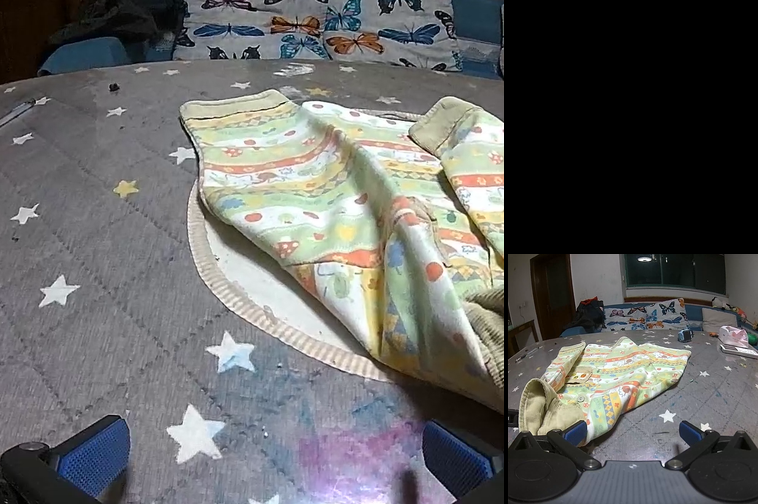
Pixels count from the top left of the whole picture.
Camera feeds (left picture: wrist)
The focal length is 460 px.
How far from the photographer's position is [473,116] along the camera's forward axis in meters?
0.332

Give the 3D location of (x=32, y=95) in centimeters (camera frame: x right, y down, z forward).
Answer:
(-28.8, -21.3, 52.7)

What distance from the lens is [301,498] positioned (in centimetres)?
14.7

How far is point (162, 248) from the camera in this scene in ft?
0.862

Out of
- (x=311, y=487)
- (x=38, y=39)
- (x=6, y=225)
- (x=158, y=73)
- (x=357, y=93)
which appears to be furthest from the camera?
(x=38, y=39)

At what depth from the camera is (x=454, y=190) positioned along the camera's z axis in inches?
11.67

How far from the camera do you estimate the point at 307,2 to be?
1678 mm

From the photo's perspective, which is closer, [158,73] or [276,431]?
[276,431]

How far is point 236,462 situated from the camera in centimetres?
16.0

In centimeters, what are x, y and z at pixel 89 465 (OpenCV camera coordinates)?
(-4.4, 5.5, 10.5)

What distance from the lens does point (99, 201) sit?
307 mm

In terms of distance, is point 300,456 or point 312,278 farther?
point 312,278

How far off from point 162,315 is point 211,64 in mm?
437

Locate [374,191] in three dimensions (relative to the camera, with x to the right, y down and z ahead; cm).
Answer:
(6.8, -3.5, 24.8)

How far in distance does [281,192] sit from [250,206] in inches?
1.20

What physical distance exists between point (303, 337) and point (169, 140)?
0.237 metres

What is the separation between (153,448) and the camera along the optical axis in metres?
0.165

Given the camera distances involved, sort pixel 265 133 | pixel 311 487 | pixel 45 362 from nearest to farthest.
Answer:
1. pixel 311 487
2. pixel 45 362
3. pixel 265 133

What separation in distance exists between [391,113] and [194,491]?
388 millimetres

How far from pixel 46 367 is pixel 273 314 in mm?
114

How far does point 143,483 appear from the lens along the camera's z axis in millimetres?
153

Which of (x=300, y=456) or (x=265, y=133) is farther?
(x=265, y=133)

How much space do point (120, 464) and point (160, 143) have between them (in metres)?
0.299
